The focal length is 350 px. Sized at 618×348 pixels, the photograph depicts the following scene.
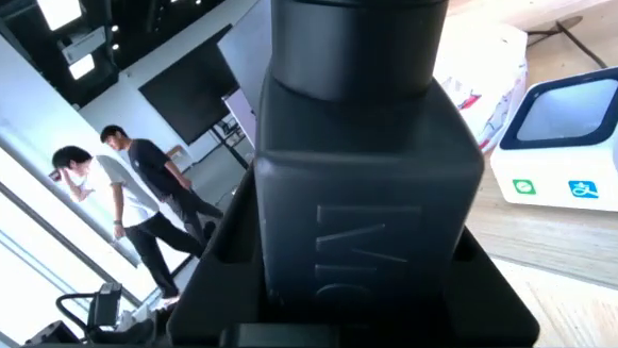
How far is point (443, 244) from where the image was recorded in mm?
63

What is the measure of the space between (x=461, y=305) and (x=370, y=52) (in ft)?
0.176

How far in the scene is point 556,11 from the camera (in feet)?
1.994

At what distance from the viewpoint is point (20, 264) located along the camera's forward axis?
2.965 metres

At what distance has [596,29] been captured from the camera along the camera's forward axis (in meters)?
0.507

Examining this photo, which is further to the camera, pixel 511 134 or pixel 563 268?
pixel 511 134

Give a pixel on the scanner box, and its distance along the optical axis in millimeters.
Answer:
(569, 141), 279 millimeters

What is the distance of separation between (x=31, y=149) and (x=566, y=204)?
3695 mm

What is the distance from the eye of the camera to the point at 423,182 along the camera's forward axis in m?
0.056

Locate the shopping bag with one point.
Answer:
(490, 77)

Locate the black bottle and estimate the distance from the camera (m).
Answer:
(362, 194), 0.057 m

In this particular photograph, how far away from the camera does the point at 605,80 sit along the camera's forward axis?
0.297 m

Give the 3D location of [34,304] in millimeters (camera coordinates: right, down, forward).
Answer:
(-2423, 1155, 3019)

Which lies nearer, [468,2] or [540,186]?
[540,186]

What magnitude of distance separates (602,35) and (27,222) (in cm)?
385.3

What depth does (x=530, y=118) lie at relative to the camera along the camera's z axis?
333mm

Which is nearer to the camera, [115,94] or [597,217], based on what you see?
[597,217]

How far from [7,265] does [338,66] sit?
12.871ft

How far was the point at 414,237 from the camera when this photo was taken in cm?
6.3

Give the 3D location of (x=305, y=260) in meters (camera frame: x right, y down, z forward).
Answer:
(-0.001, 0.016, 0.066)
